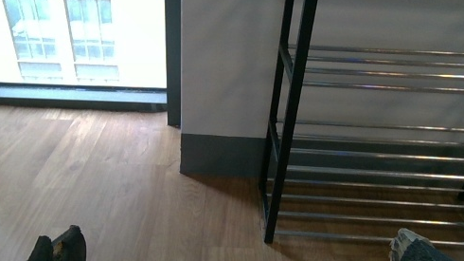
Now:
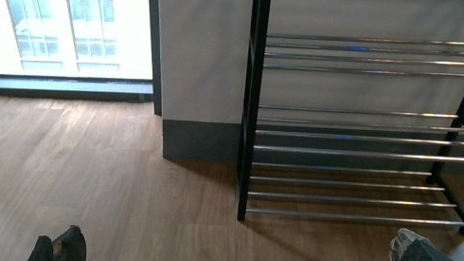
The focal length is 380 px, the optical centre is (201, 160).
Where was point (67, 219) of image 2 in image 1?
hidden
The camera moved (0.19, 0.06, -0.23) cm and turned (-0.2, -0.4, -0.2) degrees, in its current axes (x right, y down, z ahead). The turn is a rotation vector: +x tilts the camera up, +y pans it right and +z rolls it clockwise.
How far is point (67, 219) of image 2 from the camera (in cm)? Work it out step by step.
Same point in image 1: hidden, so can't triangulate
Depth ≈ 80.4 cm
